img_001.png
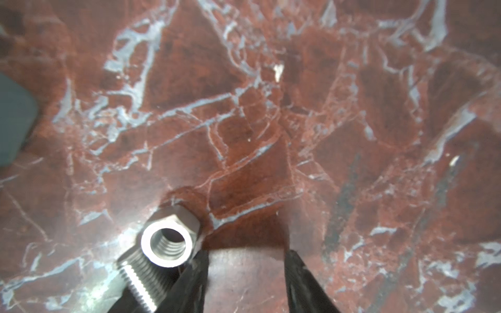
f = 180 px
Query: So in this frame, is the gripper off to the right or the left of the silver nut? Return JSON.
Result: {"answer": "right"}
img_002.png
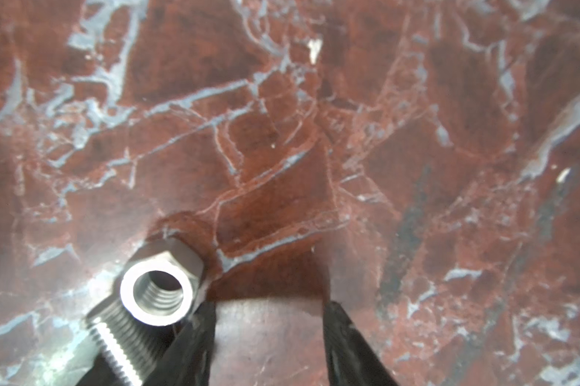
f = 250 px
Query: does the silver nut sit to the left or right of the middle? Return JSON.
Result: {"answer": "left"}
